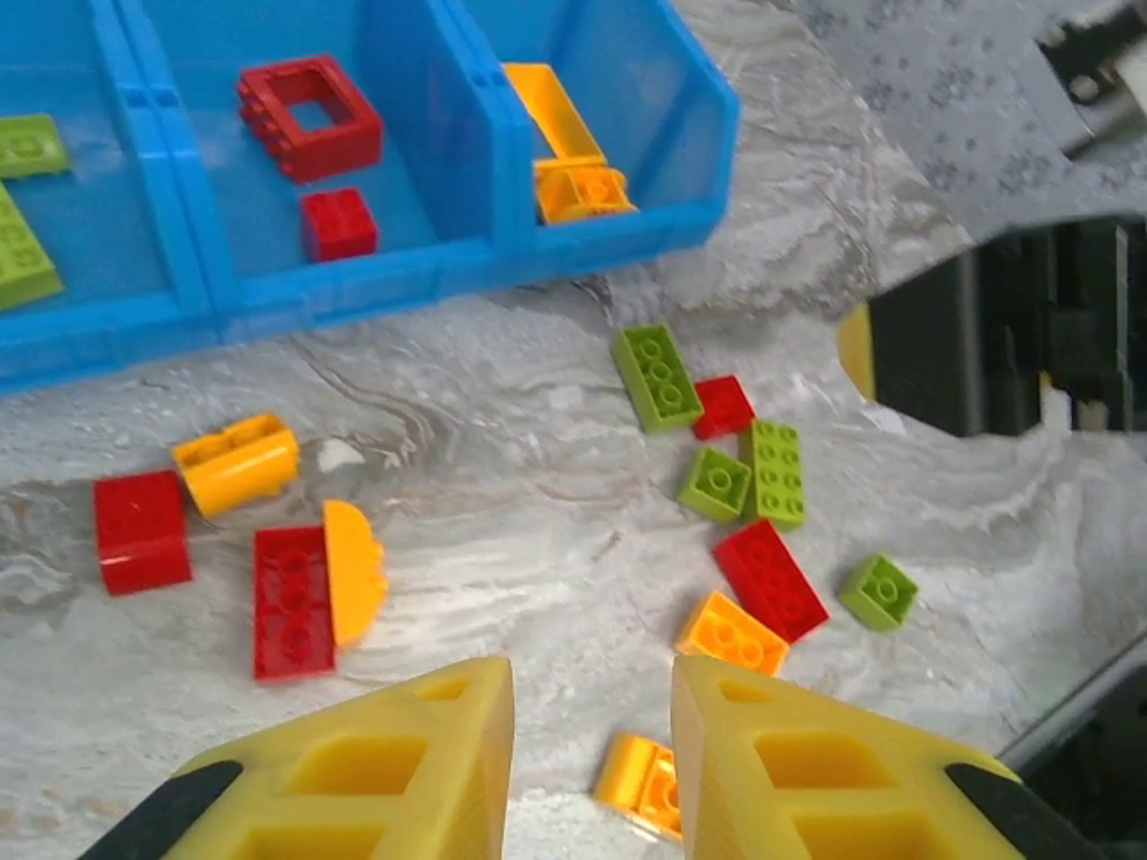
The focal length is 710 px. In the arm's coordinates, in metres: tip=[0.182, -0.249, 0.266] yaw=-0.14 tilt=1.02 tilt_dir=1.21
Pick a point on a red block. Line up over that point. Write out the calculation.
Red block: at (140, 536)
Going straight down, the gripper lands at: (399, 796)
Gap right in the picture ≈ -0.121 m
Gap up in the picture ≈ 0.092 m
Picture right, in the arm's axes = (cos(yaw), sin(yaw)) = (cos(-0.14), sin(-0.14)) = (0.990, -0.140)
Picture up, in the arm's axes = (-sin(yaw), cos(yaw)) = (0.140, 0.990)
Move = gap right · picture right + gap up · picture up = -0.121 · (0.990, -0.140) + 0.092 · (0.140, 0.990) = (-0.107, 0.108) m
New position = tip + move = (0.182, -0.249) + (-0.107, 0.108) = (0.075, -0.141) m
Length of the move = √((-0.107)² + 0.108²) = 0.152 m
Lined up before moving (within 0.02 m)? 0.152 ≥ 0.02, so no
